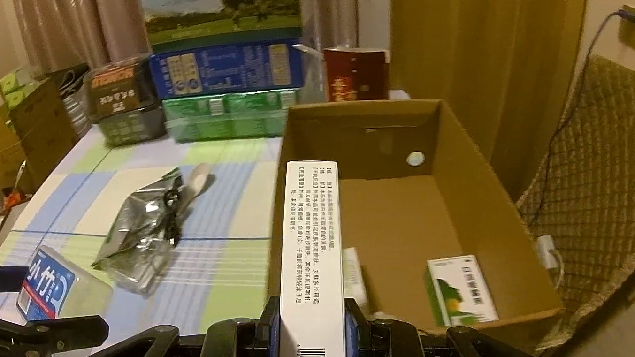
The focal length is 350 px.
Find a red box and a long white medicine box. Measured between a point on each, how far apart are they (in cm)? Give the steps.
Red box: pixel (354, 74), depth ~ 50.9 cm
Long white medicine box: pixel (311, 259), depth ~ 13.6 cm
Difference in the image plane ~ 25.2 cm
Depth difference = 50.9 - 13.6 = 37.3 cm
Straight-line distance = sqrt(difference in the image plane**2 + depth difference**2) = sqrt(25.2**2 + 37.3**2) = 45.0 cm
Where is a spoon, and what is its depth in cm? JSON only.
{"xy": [199, 178], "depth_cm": 54.2}
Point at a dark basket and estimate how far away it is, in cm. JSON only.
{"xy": [122, 104], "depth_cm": 59.6}
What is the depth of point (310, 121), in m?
0.453
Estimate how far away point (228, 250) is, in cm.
44.5
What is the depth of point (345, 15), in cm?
131.5
